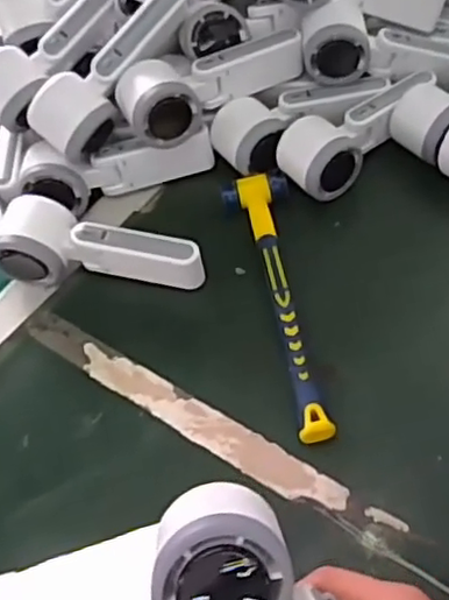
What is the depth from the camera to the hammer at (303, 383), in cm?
55.6
